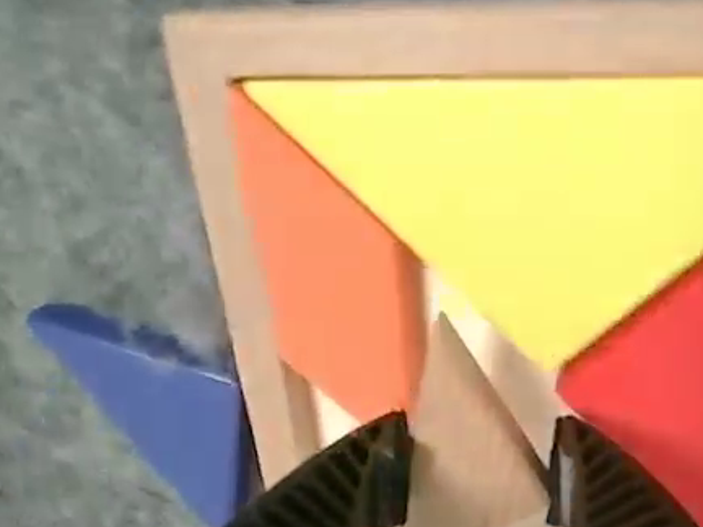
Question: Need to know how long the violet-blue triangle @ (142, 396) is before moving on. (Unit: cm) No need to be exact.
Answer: 5

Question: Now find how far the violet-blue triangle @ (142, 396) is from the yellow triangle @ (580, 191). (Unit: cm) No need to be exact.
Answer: 11

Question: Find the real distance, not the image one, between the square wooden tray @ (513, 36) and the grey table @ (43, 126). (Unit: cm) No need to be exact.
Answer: 9

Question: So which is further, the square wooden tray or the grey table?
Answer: grey table

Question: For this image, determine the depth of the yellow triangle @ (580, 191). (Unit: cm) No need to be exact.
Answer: 12

